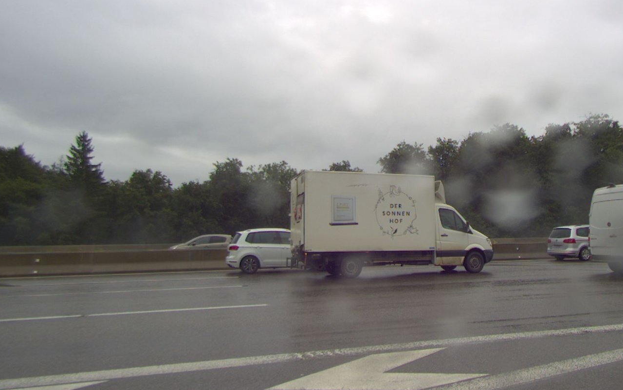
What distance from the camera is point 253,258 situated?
693 inches

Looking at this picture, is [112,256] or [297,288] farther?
[112,256]

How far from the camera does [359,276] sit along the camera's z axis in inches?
574

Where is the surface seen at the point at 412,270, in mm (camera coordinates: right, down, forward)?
(3316, 2374, 15450)

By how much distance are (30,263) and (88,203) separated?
230 feet

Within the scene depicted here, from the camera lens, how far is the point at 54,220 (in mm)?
79800

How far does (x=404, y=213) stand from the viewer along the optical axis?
48.6 ft

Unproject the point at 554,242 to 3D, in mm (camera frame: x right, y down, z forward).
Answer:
(11544, 2143, 21580)

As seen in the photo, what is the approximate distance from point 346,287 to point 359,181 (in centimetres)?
310

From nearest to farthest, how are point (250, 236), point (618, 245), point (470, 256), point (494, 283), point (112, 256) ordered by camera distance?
point (494, 283) < point (618, 245) < point (470, 256) < point (250, 236) < point (112, 256)

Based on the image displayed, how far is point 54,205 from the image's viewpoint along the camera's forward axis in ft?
278

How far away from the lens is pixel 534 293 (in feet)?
27.7

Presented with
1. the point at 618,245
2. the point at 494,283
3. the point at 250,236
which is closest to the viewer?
the point at 494,283

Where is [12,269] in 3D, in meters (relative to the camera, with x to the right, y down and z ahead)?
(-10.67, 2.60, 18.69)

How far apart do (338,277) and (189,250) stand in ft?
27.1

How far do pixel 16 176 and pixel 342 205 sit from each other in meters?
82.3

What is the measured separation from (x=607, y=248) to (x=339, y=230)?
7937 mm

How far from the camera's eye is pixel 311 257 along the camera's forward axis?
14279mm

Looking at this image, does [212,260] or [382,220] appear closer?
[382,220]

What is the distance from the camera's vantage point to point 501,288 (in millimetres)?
9078

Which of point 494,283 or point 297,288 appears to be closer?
point 494,283

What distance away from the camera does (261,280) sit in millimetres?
17513

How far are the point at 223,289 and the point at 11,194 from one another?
75.0 m
